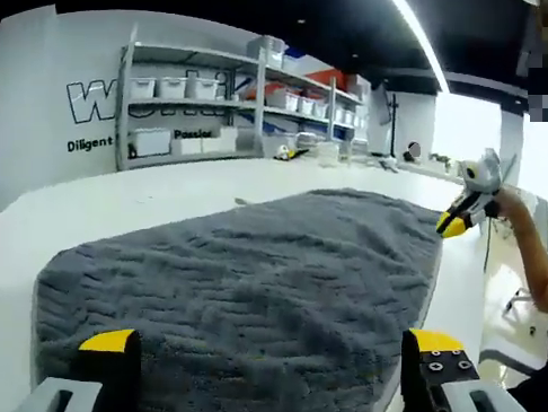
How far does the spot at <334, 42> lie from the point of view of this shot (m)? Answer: 3.52
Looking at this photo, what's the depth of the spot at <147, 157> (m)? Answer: 2.03
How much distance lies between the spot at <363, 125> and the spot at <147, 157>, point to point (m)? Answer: 4.45
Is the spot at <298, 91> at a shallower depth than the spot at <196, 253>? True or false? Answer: false
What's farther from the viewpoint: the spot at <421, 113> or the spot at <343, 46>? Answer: spot at <421, 113>
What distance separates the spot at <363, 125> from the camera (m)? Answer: 4.85
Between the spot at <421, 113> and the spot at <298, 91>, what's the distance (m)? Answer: 3.42
